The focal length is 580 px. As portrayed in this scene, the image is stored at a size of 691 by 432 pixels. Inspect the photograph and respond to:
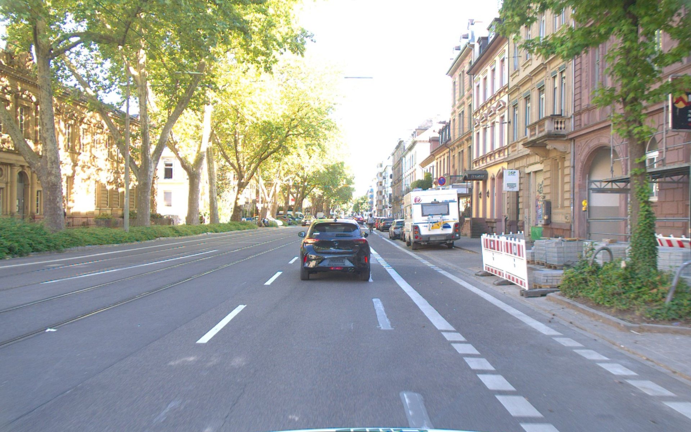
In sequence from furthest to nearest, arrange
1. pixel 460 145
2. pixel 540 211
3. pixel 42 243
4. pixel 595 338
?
pixel 460 145
pixel 540 211
pixel 42 243
pixel 595 338

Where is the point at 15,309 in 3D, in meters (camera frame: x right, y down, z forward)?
(-5.52, 1.52, 9.55)

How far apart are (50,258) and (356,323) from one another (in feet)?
53.6

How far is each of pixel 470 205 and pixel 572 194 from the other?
16.6 meters

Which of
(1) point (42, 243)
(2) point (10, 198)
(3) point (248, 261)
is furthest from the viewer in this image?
(2) point (10, 198)

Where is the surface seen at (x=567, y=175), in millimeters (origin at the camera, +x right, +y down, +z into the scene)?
(9240, -1484, 24776)

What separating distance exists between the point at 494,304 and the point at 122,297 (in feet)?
22.9

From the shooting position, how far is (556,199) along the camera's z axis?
26.4 metres

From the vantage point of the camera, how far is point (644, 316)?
8563 mm

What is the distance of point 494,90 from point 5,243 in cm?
3046

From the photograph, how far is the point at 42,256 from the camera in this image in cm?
2214

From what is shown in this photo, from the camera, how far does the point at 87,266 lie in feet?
57.1

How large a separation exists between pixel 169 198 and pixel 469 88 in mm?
46949

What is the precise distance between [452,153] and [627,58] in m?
46.0

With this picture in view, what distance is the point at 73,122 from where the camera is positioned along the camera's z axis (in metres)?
47.9

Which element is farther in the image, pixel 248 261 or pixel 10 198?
pixel 10 198

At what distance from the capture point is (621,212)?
65.2ft

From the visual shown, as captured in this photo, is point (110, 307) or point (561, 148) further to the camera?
point (561, 148)

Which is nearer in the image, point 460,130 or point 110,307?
point 110,307

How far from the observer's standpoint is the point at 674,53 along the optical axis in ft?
29.2

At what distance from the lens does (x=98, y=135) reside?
174 feet

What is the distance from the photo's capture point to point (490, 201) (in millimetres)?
39938

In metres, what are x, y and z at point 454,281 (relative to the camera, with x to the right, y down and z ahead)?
(2.61, 1.66, 14.68)
